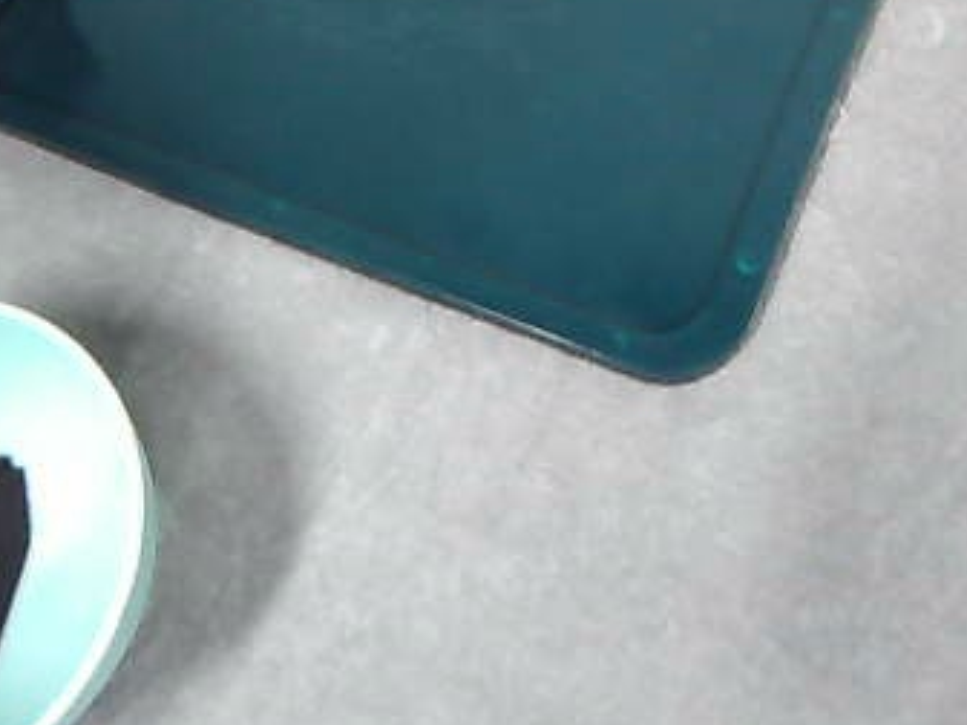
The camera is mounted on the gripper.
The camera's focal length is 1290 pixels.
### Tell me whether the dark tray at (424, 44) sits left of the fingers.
Yes.

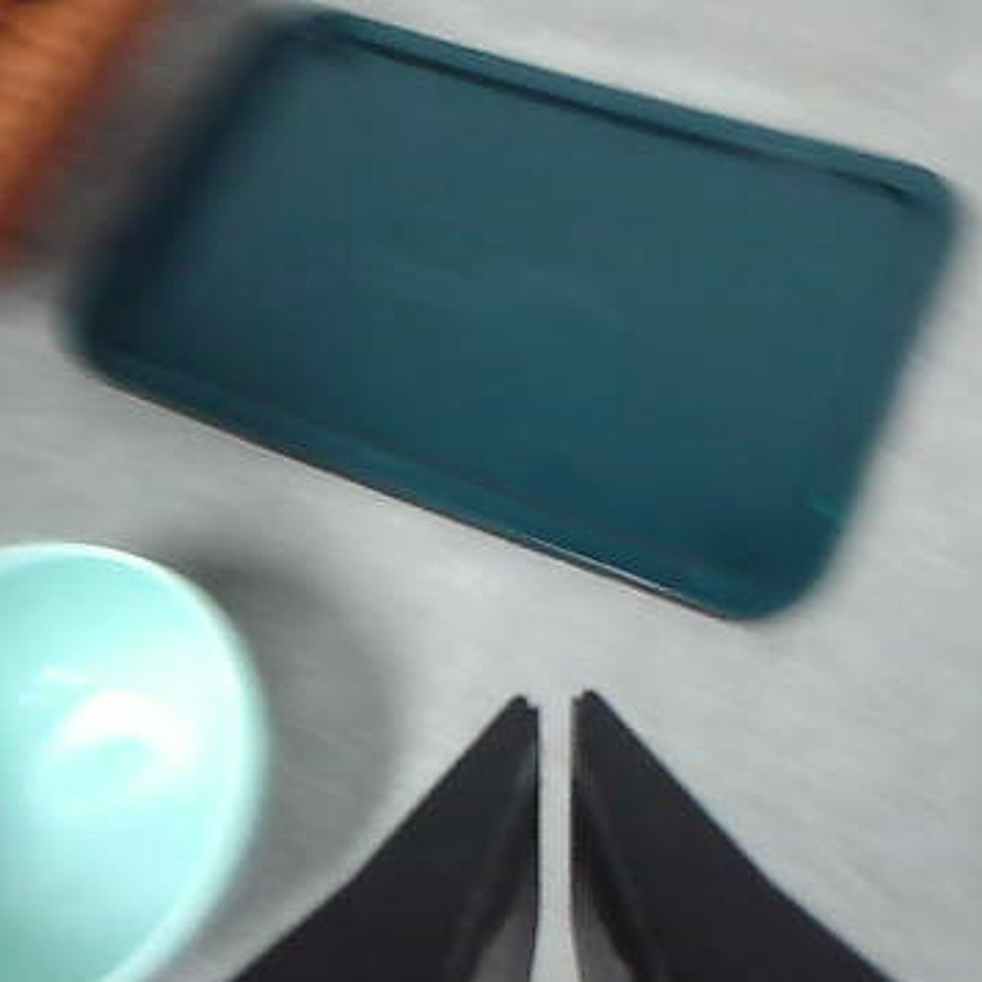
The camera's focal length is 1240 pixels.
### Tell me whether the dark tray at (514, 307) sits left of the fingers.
Yes.

